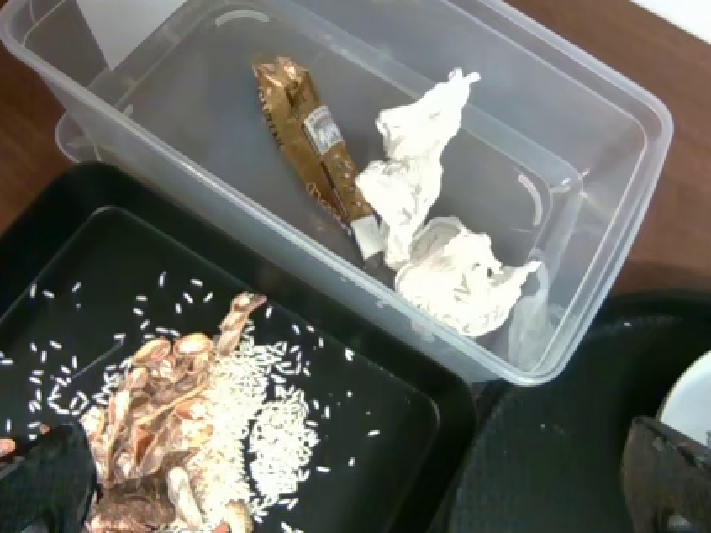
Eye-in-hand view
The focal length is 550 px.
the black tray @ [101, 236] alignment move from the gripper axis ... 159 mm to the left / 63 mm down
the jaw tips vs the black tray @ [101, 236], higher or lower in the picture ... lower
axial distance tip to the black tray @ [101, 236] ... 233 mm
